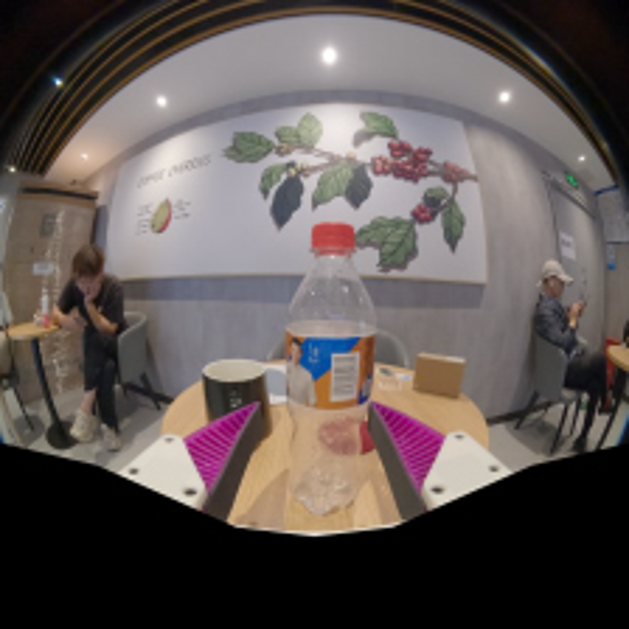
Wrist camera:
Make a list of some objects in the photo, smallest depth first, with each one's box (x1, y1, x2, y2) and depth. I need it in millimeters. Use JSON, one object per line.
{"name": "clear plastic bottle", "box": [286, 222, 376, 517], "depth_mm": 160}
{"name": "red round object", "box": [317, 416, 362, 455], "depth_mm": 165}
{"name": "red round object", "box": [312, 222, 354, 250], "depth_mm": 168}
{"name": "round wooden table", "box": [160, 365, 489, 534], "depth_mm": 189}
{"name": "black mug", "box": [202, 359, 270, 435], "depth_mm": 282}
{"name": "brown cardboard box", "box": [413, 354, 466, 399], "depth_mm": 447}
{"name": "gray chair", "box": [267, 329, 413, 368], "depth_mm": 1116}
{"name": "gray chair", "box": [118, 312, 160, 410], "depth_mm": 1318}
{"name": "coffee plant wall poster", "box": [107, 104, 486, 284], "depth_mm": 1392}

